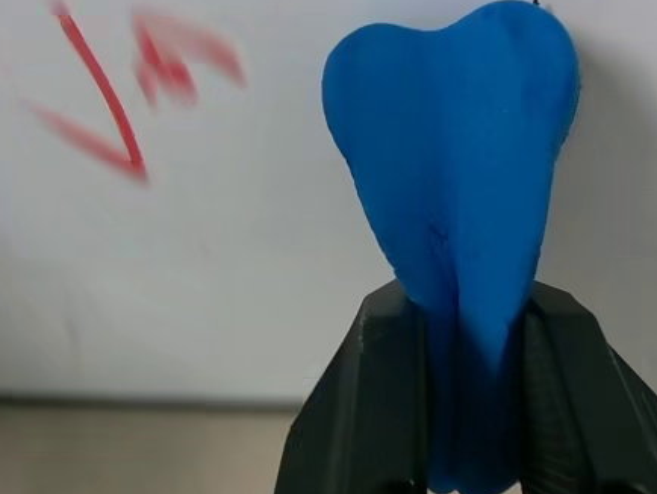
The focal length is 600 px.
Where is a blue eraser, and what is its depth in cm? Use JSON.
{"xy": [448, 118], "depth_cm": 8.8}
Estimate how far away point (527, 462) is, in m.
0.075
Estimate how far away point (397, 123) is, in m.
0.087
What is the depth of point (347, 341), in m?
0.076
